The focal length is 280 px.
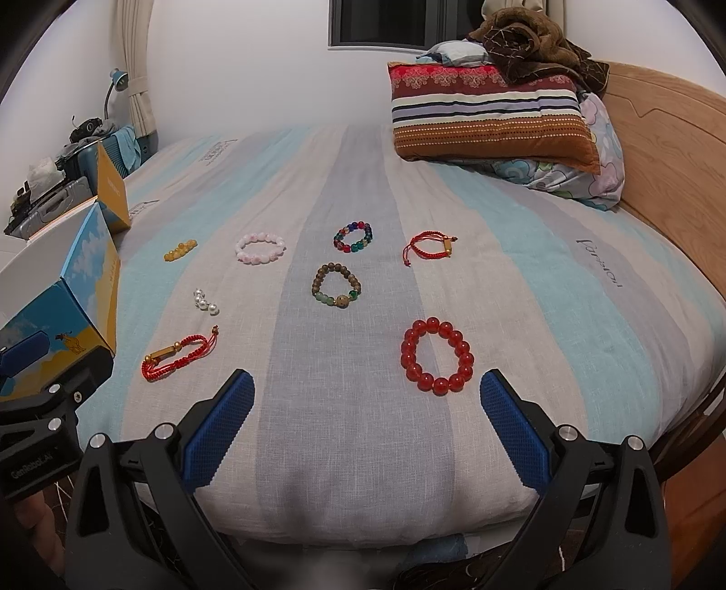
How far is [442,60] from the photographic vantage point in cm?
66.1

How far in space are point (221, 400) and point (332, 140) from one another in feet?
3.41

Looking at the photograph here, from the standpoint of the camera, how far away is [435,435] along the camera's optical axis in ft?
0.61

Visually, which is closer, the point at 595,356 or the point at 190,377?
the point at 190,377

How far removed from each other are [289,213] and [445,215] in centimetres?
27.0

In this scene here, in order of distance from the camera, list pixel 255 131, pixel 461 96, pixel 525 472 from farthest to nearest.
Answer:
1. pixel 255 131
2. pixel 461 96
3. pixel 525 472

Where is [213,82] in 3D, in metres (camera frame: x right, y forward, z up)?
(-0.755, 0.884, 1.020)

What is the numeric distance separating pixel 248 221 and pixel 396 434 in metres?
0.40

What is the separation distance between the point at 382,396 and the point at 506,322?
0.510 ft

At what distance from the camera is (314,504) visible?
14.4 cm

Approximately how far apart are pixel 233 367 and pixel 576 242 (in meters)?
0.56

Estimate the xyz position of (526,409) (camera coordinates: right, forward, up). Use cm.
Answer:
(5.1, 7.6, -3.7)

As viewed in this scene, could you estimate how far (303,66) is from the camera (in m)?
0.91

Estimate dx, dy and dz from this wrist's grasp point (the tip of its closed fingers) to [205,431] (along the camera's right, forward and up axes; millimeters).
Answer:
(-49, -65, -3)

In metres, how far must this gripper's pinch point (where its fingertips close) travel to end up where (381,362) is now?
0.11

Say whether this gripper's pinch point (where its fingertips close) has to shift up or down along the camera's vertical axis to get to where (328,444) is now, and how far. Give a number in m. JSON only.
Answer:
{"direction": "down", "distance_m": 0.069}

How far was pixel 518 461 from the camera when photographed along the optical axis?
2.71 inches

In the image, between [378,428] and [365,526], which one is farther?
[378,428]

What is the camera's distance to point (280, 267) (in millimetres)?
330

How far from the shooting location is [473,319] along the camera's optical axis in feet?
0.90

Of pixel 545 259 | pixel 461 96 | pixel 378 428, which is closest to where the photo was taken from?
pixel 378 428

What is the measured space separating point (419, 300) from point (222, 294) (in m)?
0.22

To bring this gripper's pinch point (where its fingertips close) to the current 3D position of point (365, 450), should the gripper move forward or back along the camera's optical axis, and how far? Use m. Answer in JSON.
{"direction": "forward", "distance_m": 0.047}

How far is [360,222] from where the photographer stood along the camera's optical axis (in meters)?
0.41

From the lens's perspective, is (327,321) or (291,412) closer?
(291,412)

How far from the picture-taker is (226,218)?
446mm

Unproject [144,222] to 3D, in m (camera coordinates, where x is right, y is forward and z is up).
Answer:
(-0.509, 0.461, 0.165)
